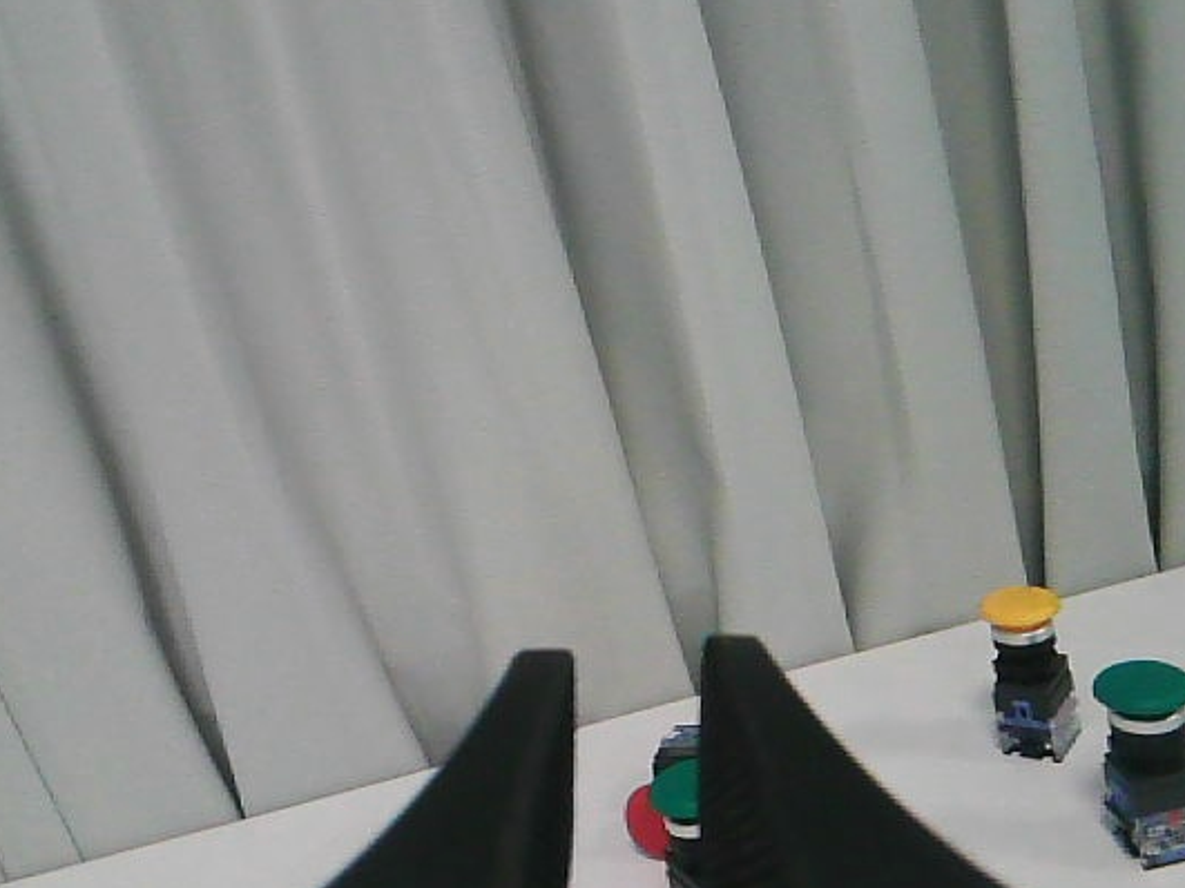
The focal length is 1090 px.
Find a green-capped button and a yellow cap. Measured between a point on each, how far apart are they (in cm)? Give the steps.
Green-capped button: pixel (1139, 688), depth ≈ 44.3 cm
Yellow cap: pixel (1018, 610), depth ≈ 53.0 cm
Offset in the image plane ≈ 2.7 cm
Depth offset = 53.0 - 44.3 = 8.7 cm
Distance = √(offset in the image plane² + depth offset²) = √(2.7² + 8.7²) = 9.1 cm
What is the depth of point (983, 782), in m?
0.533
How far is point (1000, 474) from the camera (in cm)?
68.2
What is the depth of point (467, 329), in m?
0.604
